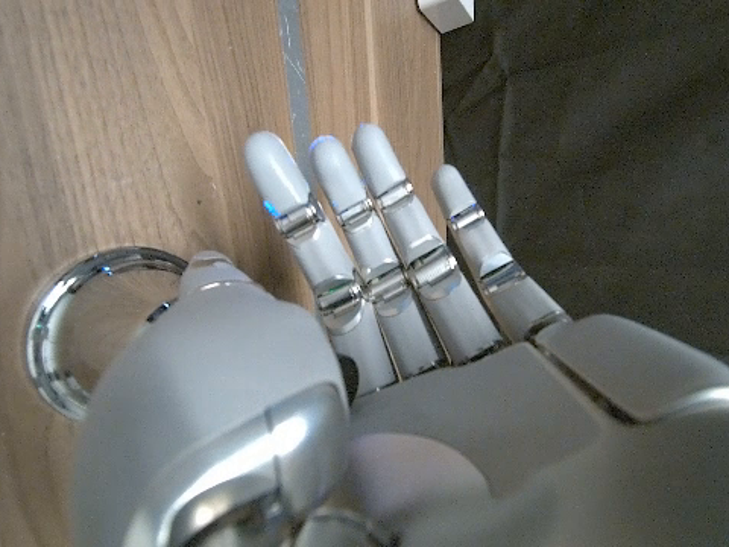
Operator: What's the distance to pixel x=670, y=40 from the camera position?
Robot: 31.1 centimetres
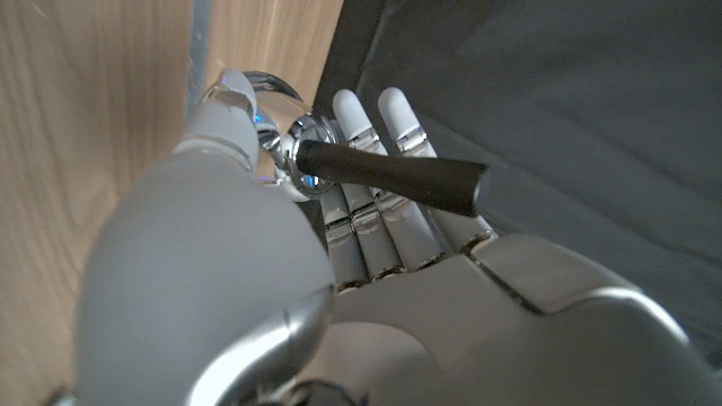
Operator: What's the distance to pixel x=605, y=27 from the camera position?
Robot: 32.9 centimetres
